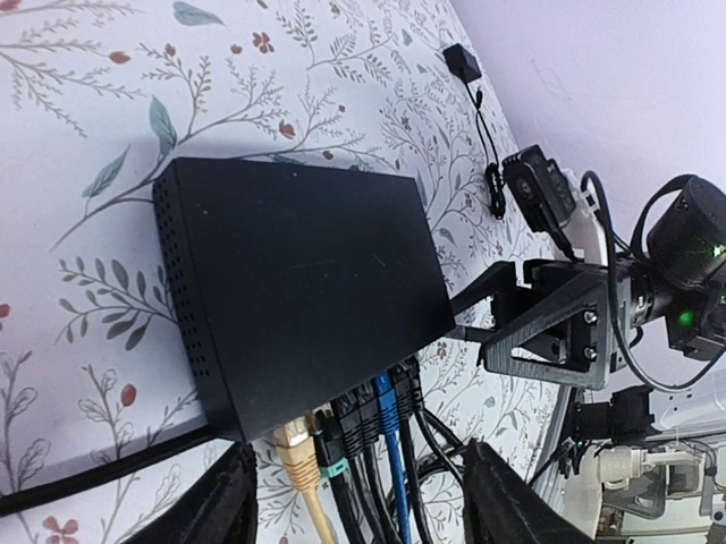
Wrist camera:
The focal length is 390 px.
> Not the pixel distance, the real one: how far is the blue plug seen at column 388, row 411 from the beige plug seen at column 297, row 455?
6.0 cm
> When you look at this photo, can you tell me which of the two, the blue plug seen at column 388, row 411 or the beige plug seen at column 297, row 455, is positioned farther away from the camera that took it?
The blue plug
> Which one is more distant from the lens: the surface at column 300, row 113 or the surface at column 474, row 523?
The surface at column 300, row 113
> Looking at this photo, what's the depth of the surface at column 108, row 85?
12.5 cm
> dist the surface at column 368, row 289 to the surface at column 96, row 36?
17.3 cm
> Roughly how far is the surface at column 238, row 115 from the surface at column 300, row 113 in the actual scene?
4.5 cm
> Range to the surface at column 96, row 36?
12.2 cm
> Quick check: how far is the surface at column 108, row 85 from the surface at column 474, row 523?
19.9 cm
